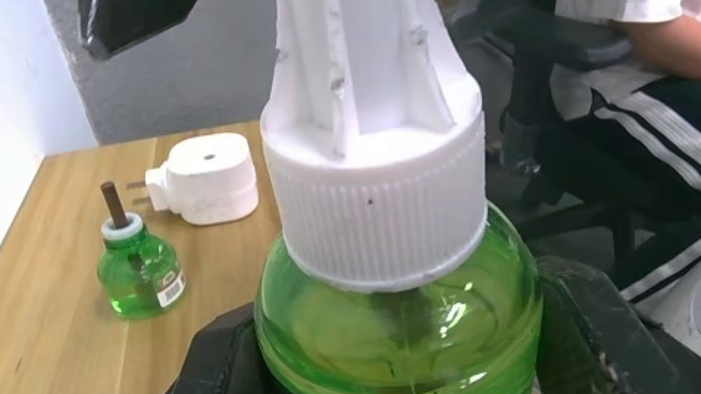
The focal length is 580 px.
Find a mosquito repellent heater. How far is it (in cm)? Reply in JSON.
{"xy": [209, 180], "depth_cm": 37.6}
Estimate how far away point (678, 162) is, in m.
0.829
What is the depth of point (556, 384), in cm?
8.2
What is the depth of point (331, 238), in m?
0.068
